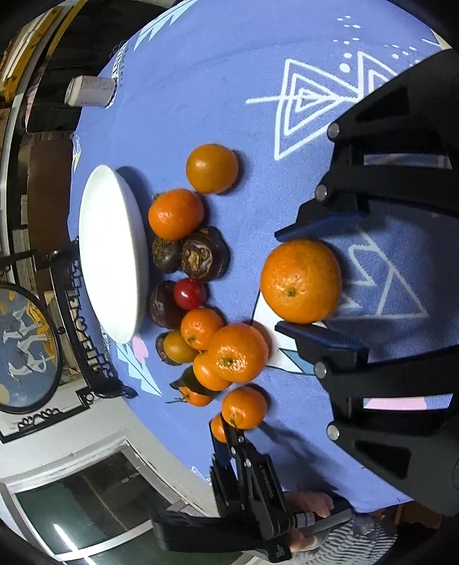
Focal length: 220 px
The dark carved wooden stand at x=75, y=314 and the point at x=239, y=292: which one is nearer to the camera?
point at x=239, y=292
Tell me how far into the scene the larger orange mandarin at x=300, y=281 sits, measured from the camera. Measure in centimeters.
9.7
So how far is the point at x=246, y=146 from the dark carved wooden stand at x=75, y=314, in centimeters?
50.3
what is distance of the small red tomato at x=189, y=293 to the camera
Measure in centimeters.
17.8
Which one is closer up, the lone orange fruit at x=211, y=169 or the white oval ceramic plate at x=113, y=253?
lone orange fruit
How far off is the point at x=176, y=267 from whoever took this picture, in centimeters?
18.8
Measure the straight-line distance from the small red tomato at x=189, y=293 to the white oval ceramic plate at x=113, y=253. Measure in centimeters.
19.4
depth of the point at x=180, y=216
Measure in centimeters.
15.1
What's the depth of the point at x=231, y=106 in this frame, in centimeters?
12.9
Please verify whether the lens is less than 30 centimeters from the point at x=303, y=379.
Yes
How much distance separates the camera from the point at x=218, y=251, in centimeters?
15.9
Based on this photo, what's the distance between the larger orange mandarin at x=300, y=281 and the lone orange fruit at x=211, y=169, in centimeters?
8.9
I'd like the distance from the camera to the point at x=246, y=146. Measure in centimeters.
13.4
